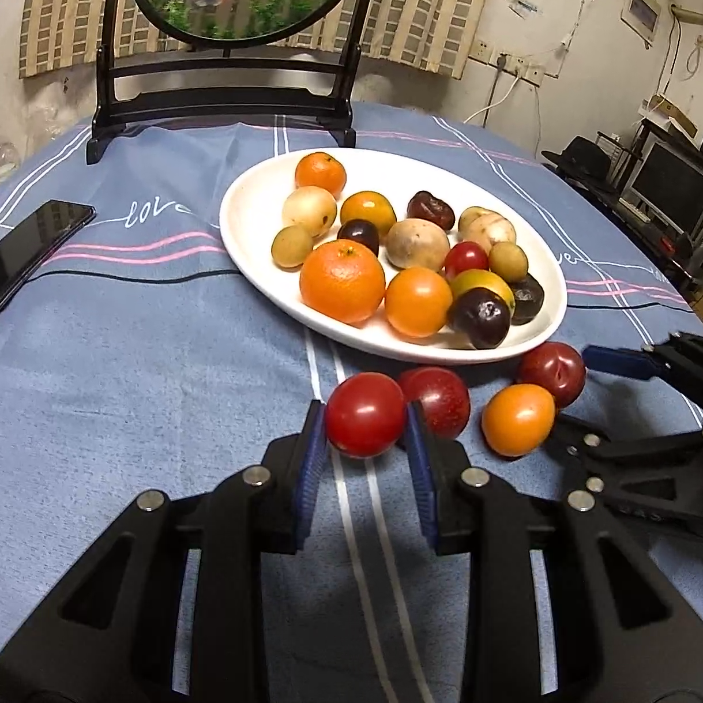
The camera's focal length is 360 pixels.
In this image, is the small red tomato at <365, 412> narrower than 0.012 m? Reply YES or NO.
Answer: NO
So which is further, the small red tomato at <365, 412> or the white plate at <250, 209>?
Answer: It's the white plate.
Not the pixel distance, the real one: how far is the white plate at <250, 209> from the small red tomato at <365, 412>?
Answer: It's about 18.6 cm.
